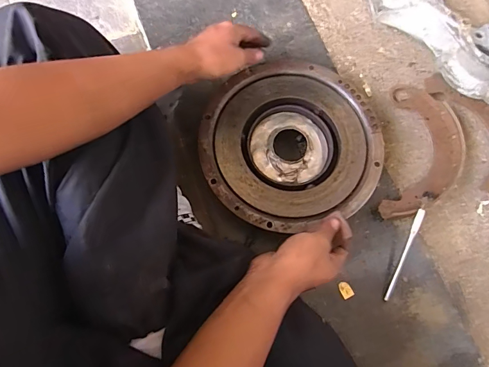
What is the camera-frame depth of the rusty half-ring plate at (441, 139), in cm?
60.4
